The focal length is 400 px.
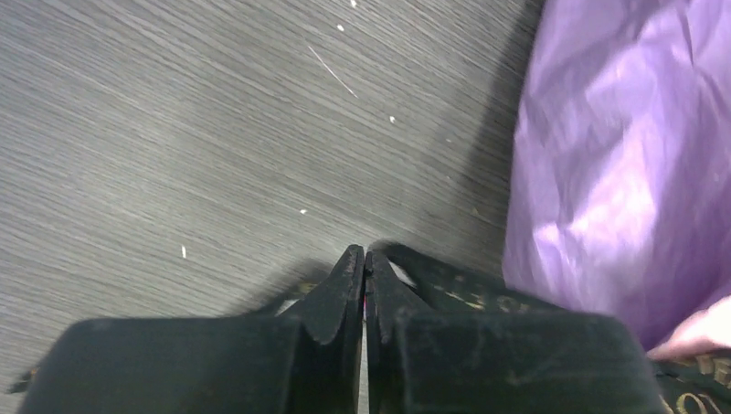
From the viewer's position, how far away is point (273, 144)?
0.708 feet

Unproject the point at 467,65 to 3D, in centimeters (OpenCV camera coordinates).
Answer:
(5.9, -8.1, 22.6)

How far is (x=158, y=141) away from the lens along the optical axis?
0.205 m

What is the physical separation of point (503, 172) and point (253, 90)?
154 mm

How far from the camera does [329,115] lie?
218mm

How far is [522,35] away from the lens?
22.9 cm

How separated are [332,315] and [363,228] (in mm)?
153

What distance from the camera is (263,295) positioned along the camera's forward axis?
23.1 centimetres

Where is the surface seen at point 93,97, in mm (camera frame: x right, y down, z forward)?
(-135, -55, 196)

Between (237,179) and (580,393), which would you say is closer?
(580,393)

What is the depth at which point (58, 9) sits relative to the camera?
0.187 metres

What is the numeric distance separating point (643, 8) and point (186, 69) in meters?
0.246

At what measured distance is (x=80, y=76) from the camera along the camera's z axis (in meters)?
0.193

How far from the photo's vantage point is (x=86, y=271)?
21.1cm

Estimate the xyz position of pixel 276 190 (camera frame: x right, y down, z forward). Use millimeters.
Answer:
(-50, -9, 221)

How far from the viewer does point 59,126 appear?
196mm

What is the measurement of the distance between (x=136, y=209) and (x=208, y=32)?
0.328 feet

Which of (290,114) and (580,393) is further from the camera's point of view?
(290,114)

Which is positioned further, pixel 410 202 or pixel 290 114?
pixel 410 202

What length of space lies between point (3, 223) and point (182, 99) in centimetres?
11.0

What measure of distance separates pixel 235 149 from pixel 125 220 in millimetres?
69
